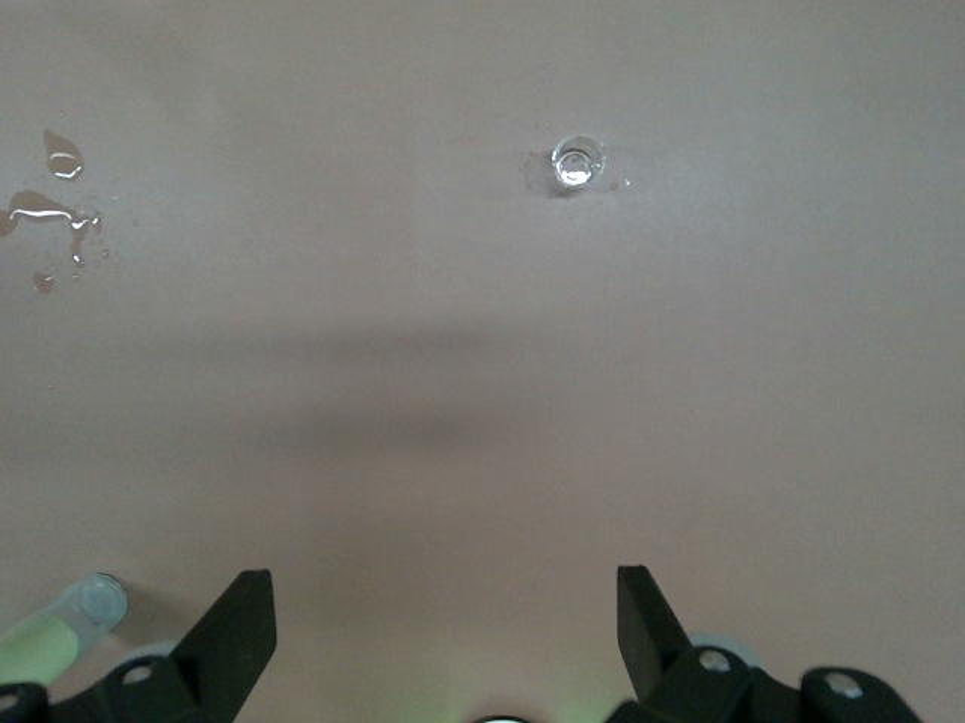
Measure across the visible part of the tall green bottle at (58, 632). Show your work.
Actual size ≈ 7.0 cm
Edge pixels: (41, 608), (77, 657)
Apparent size = √((77 - 41)² + (657 - 608)²) = 61 px
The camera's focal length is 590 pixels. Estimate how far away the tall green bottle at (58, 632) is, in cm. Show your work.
Distance from the camera = focal length · actual size / apparent size = 590 · 7.0 / 61 = 67.7 cm
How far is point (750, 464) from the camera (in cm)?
62.8
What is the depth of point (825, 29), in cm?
54.4
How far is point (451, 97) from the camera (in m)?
0.583
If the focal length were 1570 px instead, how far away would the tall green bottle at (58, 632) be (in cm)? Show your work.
Distance from the camera = focal length · actual size / apparent size = 1570 · 7.0 / 61 = 180.2 cm
